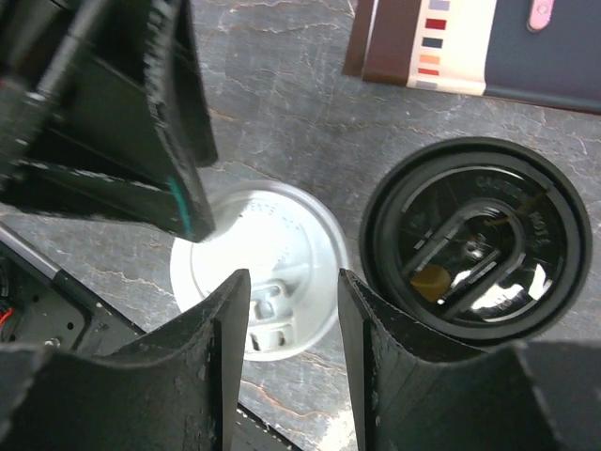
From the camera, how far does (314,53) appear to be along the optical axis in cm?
28.1

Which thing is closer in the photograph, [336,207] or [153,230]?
[336,207]

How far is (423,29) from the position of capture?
0.27 metres

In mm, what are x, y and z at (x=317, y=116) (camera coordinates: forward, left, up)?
(278, -14, 83)

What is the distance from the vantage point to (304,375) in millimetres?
274

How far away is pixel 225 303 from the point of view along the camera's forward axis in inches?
4.12

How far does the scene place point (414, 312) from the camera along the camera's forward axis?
13.9 cm

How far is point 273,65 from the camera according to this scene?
28.6cm

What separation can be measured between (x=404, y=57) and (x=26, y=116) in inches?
9.57

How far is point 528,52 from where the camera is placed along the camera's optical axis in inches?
9.90

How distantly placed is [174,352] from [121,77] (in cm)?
7.6

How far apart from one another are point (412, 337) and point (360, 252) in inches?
3.24

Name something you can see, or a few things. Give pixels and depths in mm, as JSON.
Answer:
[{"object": "black lid", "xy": [473, 239], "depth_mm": 142}, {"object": "white lid", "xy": [272, 263], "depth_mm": 174}]

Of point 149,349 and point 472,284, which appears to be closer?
point 149,349

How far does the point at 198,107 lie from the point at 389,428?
0.498 ft

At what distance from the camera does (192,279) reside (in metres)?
0.18

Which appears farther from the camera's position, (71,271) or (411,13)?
(71,271)

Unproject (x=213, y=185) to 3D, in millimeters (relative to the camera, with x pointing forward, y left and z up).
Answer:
(291, 68, 32)
